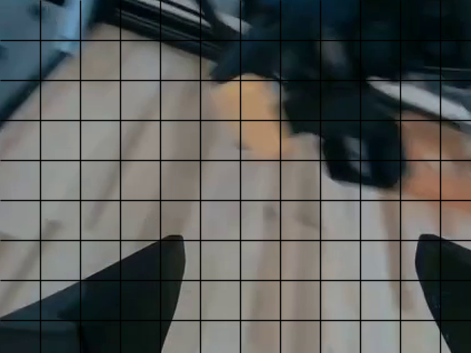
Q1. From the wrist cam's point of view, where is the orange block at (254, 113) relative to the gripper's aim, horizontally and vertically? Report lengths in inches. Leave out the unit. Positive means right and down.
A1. (-0.6, -1.2)

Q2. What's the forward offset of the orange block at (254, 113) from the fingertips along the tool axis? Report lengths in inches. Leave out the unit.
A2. 2.7

